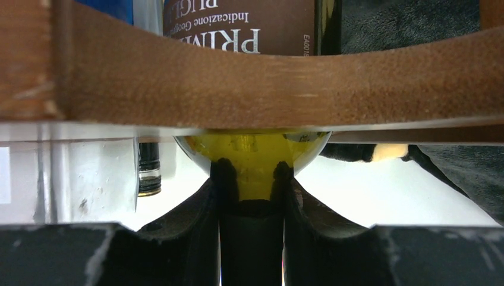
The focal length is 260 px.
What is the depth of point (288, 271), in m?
0.11
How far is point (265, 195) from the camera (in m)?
0.11
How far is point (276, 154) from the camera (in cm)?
10.2
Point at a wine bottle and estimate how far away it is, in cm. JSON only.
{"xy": [251, 163], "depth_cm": 10.3}
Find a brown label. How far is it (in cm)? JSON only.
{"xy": [265, 27], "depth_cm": 8.9}
